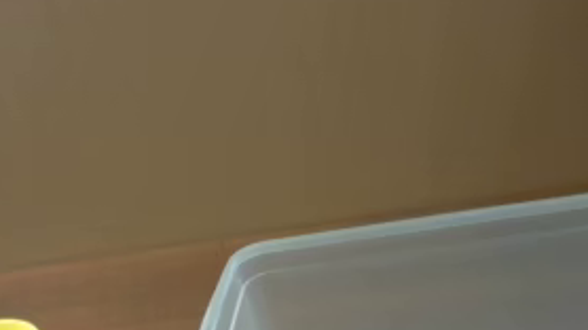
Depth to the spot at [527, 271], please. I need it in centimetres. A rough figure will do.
about 36 cm
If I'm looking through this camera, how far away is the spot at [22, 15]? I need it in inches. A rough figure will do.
about 23 in
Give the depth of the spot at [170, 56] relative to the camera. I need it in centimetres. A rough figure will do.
about 59 cm
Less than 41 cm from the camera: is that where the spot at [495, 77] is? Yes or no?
no
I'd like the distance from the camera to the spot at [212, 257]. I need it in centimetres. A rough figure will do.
about 61 cm
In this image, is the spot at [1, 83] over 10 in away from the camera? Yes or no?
yes
